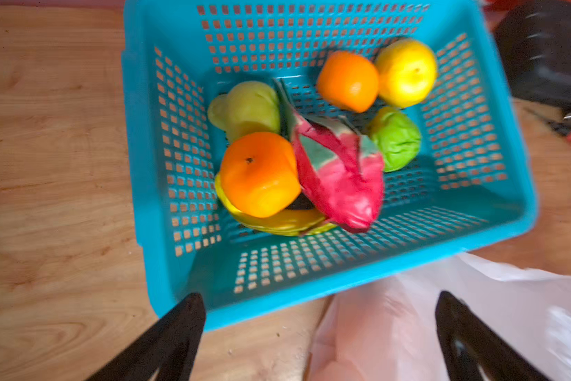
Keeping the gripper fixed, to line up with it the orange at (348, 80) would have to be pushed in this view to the left.
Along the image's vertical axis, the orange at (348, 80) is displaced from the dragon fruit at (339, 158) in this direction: up.
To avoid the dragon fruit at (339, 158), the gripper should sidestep left.
